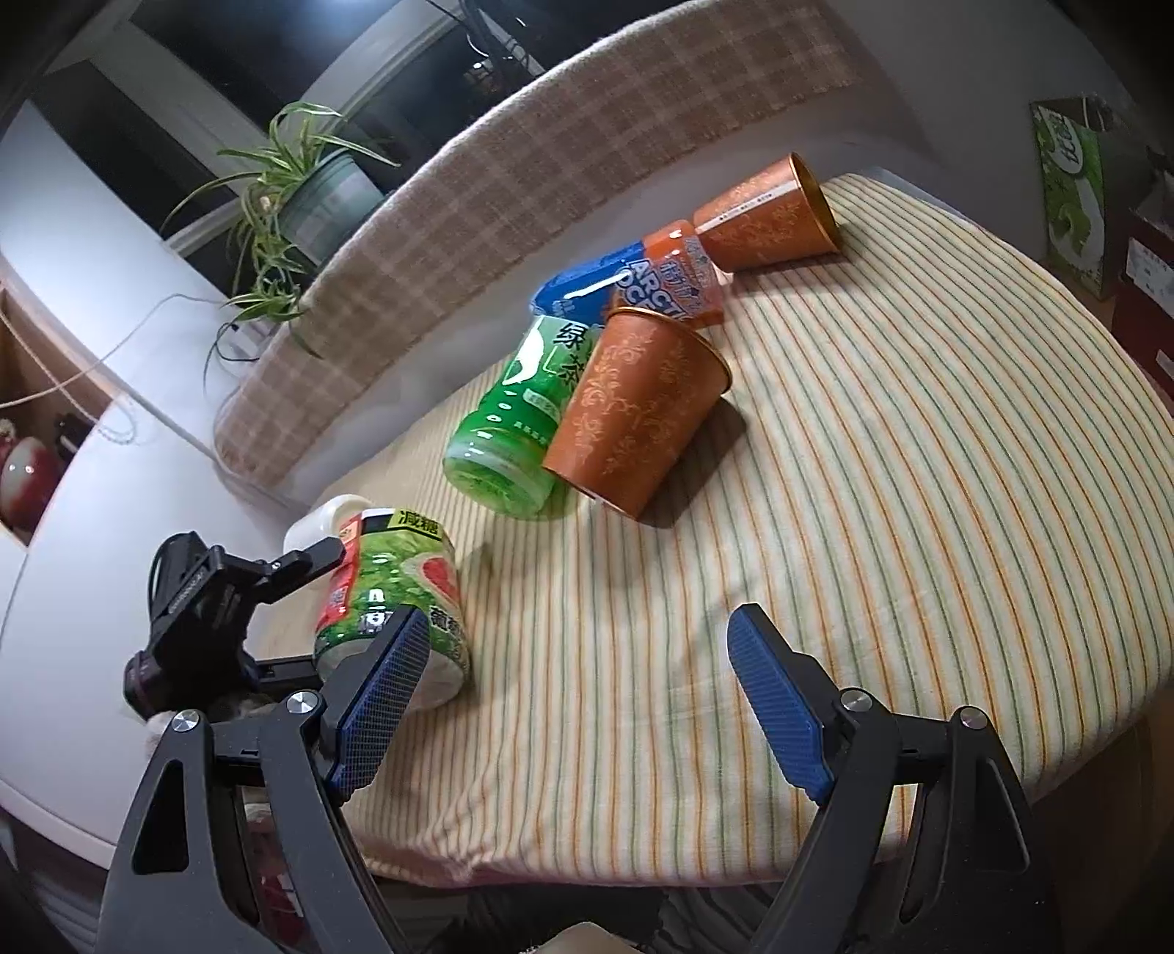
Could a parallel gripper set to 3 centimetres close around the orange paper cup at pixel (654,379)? no
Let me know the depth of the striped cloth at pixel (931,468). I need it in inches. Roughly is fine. 6 inches
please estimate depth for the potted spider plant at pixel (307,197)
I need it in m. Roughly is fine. 0.39 metres
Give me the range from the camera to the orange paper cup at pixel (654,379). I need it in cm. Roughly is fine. 19 centimetres
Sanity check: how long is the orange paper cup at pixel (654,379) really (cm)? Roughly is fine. 9 centimetres
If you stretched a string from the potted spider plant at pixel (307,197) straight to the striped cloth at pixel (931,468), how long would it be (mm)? 636 millimetres
